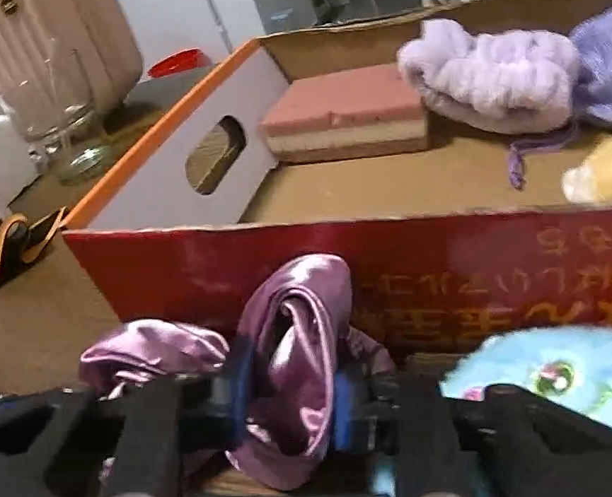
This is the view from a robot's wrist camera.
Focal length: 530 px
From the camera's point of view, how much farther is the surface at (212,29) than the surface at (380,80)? About 2384 millimeters further away.
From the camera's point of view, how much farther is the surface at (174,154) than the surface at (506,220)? About 136 millimeters further away.
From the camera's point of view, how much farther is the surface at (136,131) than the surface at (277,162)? About 168 millimeters further away.
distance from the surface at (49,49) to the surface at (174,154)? About 310 millimeters apart.
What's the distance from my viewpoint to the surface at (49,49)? About 460 millimeters from the camera.
